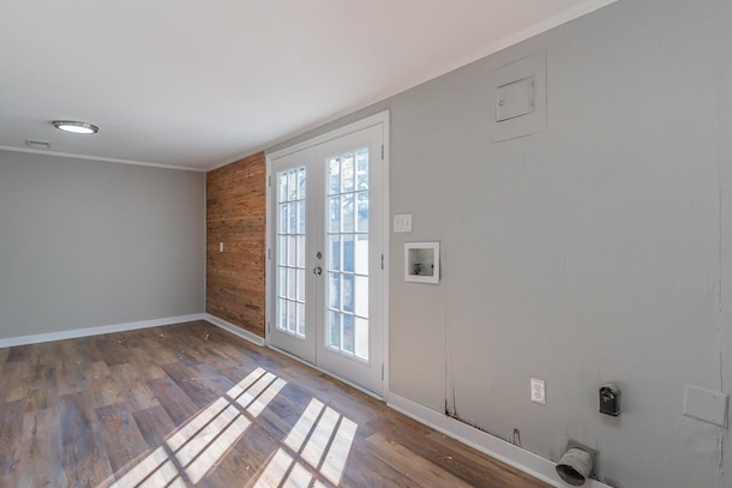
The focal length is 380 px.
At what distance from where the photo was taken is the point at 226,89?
2.73m

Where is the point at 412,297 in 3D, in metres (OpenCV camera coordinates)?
(0.32, 0.38, 2.64)

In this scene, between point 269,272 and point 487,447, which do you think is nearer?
point 487,447

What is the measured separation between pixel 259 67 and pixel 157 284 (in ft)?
13.9

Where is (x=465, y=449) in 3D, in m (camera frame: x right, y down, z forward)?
(0.59, 1.21, 2.23)

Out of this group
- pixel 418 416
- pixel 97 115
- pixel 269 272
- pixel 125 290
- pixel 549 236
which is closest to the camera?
pixel 549 236

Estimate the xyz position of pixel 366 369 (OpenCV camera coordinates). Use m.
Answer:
(0.00, 1.02, 3.05)

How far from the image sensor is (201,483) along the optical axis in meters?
1.93

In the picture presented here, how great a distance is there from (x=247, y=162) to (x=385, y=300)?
2.97 m

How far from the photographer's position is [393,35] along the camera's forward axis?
6.62 feet

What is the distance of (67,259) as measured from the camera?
15.7ft

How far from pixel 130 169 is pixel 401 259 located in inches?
176

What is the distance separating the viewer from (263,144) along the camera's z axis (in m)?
4.37

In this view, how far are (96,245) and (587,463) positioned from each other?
572cm

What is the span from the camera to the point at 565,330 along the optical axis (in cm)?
188

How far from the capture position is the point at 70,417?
265cm

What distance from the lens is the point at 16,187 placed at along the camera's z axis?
4.48m

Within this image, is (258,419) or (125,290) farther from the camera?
(125,290)

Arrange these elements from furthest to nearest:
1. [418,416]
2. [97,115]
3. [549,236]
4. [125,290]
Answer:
[125,290] → [97,115] → [418,416] → [549,236]

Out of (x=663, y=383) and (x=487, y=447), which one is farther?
(x=487, y=447)

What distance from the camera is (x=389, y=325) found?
2813mm

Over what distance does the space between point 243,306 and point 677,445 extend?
441cm

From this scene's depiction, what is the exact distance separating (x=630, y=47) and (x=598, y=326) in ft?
4.15
